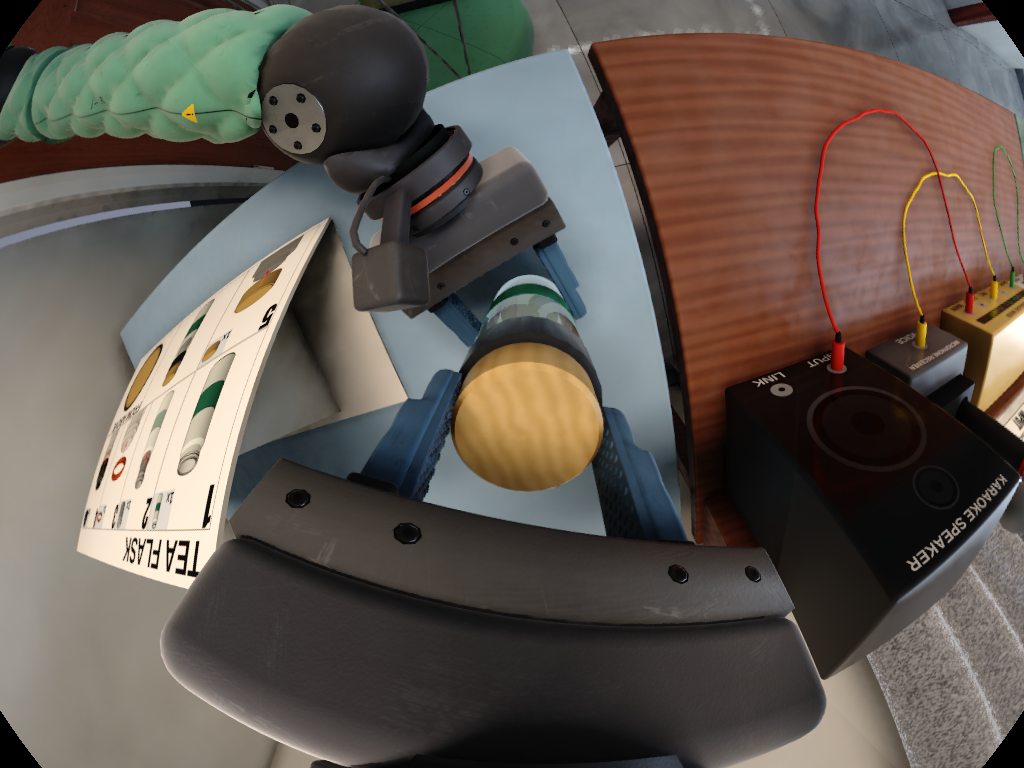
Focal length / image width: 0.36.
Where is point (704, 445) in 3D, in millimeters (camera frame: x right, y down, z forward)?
(214, 68, 365)

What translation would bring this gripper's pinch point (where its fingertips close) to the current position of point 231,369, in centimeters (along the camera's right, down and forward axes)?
(-18.7, -2.0, 3.5)

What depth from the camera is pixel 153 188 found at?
361 millimetres

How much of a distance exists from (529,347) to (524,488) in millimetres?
57

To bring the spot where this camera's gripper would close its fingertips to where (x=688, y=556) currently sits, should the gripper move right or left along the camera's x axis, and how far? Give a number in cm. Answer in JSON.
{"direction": "right", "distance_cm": 2.9}

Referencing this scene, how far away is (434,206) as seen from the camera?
162 mm

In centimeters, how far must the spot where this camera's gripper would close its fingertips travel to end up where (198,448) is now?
19.1

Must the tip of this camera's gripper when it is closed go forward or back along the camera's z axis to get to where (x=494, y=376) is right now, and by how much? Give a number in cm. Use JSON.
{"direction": "back", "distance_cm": 2.7}

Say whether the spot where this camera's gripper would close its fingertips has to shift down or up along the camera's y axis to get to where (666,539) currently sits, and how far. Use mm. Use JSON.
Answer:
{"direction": "down", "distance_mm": 29}

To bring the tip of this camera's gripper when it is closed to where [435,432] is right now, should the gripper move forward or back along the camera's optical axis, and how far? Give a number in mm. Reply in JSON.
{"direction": "back", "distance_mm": 46}

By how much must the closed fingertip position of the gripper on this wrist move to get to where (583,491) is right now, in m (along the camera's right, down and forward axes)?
(0.074, 0.111, 0.245)

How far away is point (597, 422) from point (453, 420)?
0.053 m

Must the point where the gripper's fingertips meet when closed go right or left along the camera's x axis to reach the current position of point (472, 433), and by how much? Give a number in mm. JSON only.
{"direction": "left", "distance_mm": 21}

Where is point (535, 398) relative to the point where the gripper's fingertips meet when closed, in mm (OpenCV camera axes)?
(2, -6, -24)

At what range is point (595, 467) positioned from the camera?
5.36 inches

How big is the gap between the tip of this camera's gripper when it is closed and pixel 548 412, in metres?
0.023

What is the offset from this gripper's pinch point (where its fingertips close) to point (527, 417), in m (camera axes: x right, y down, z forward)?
(-0.001, 0.001, -0.021)

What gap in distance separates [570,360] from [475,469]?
0.057 metres

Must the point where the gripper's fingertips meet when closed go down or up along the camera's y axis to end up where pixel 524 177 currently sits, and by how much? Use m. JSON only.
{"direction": "up", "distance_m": 0.116}

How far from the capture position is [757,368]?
32.4 cm
